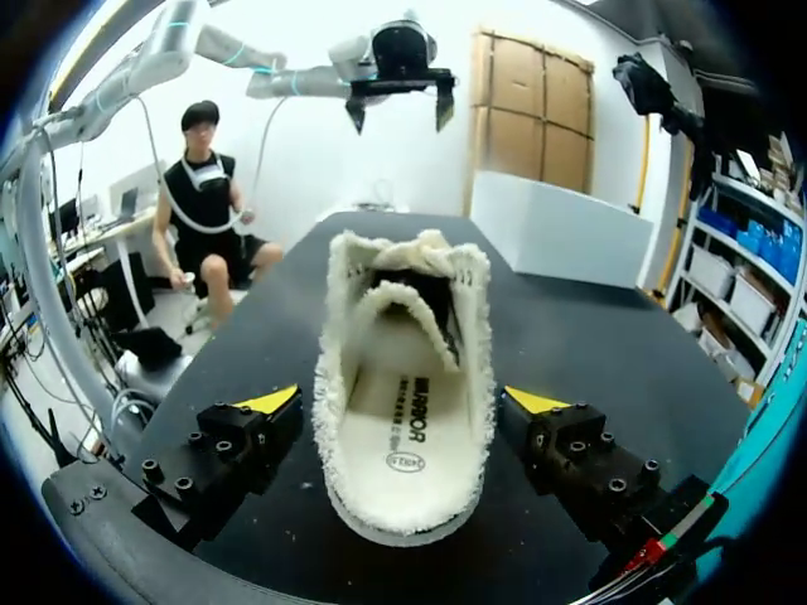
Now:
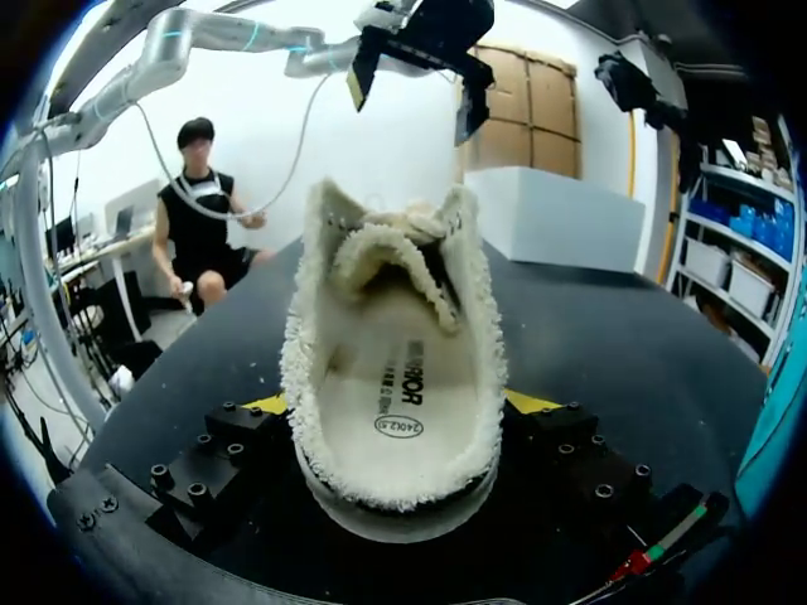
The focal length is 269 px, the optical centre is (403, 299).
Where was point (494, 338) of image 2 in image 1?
[484, 406]
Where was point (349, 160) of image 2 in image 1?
[359, 146]
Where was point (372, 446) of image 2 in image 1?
[384, 480]
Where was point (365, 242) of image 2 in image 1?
[381, 300]
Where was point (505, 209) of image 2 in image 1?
[512, 220]
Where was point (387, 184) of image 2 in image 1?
[396, 171]
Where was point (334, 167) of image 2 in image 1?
[343, 152]
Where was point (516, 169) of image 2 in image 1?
[526, 181]
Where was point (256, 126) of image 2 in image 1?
[264, 109]
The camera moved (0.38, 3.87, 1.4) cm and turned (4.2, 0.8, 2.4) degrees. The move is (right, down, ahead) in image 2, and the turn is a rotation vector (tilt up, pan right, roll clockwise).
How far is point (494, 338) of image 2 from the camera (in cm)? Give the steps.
In image 1: (484, 406)
Lens distortion: too large to triangulate
Estimated depth ≈ 8.8 cm
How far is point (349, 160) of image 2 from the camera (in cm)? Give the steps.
In image 1: (359, 146)
Lens distortion: too large to triangulate
Estimated depth ≈ 139.8 cm
